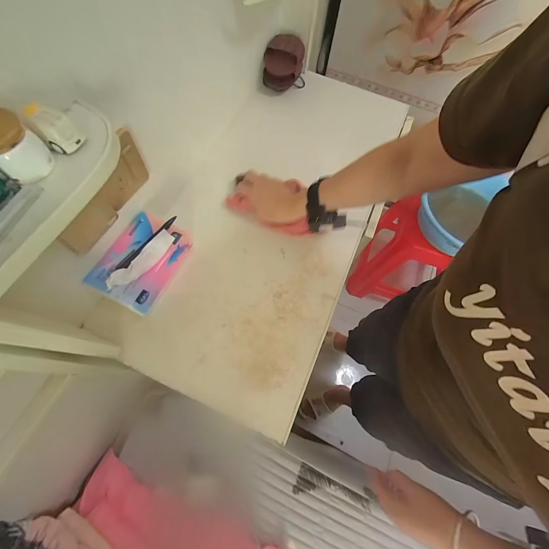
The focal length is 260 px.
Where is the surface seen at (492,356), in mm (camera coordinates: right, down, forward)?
(137, 51, 164)

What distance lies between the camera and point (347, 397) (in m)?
1.082

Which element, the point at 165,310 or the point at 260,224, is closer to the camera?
the point at 165,310

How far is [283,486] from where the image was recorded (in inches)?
20.55

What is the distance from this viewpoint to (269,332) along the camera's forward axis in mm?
465

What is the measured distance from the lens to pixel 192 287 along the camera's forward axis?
0.468 meters

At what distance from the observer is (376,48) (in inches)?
32.66

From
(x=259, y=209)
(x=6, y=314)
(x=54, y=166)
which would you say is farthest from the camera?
(x=259, y=209)

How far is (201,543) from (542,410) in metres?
0.607

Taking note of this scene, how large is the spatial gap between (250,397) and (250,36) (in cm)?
67.4

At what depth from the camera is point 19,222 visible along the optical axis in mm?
232

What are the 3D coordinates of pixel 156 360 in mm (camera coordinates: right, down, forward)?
(-188, 137, 413)

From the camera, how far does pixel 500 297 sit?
162 millimetres

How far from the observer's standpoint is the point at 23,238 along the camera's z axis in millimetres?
234

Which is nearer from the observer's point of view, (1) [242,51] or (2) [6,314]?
(2) [6,314]

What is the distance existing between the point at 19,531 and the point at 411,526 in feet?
1.891

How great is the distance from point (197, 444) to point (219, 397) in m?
0.205

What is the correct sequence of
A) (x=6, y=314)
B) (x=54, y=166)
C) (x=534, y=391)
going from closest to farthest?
(x=534, y=391)
(x=54, y=166)
(x=6, y=314)

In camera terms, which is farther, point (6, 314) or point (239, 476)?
point (239, 476)

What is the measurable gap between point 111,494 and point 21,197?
56.6cm

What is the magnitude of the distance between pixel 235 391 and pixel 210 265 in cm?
22.8

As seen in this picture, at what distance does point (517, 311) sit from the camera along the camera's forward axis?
152mm

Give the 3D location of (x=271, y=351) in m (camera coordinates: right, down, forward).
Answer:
(-0.005, 0.134, 0.452)
